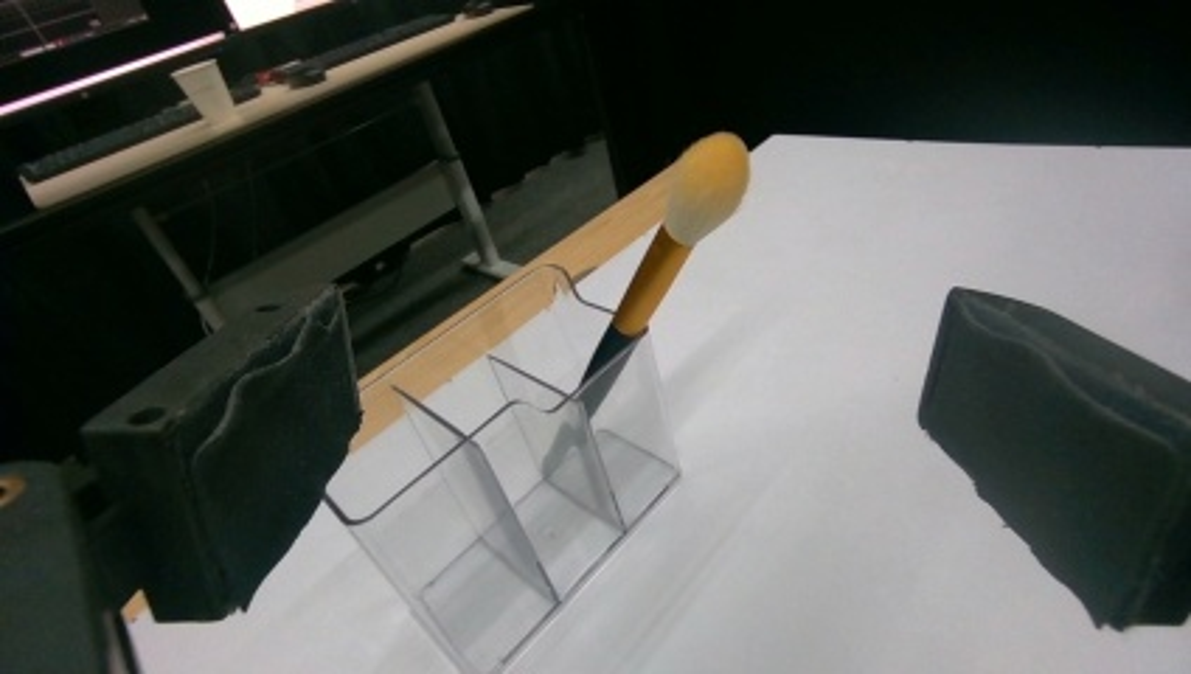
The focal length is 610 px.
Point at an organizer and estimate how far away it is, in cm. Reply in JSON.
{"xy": [492, 490], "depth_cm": 20.3}
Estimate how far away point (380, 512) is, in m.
0.18
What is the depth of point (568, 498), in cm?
23.3
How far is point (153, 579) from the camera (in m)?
0.07
